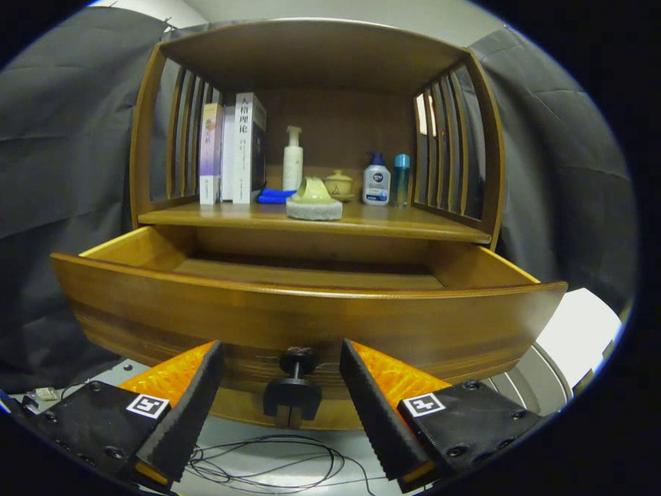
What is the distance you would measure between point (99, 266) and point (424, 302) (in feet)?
0.797

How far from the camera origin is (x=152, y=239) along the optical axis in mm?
291

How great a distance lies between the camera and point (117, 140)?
554 millimetres

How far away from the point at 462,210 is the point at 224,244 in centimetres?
45.7

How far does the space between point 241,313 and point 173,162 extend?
1.236 feet

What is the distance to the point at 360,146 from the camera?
0.584m

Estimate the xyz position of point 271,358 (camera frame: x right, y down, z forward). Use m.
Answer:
(-0.038, 0.089, 0.149)

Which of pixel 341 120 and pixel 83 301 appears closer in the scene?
pixel 83 301

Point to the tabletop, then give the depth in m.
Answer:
(400, 225), 0.312 m

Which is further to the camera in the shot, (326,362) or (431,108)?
(431,108)

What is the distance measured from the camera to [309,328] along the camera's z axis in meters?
0.144

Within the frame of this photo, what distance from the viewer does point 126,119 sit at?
1.840 ft

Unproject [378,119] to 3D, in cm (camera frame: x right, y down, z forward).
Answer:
(14.7, -39.1, 56.2)

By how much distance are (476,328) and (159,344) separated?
0.834 ft

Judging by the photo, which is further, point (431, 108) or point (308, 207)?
point (431, 108)

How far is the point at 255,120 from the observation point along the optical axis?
1.362ft

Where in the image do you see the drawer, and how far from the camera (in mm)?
(310, 323), 143 mm

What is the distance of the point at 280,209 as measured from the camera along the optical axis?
0.375m

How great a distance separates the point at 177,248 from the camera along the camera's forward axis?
0.362 metres
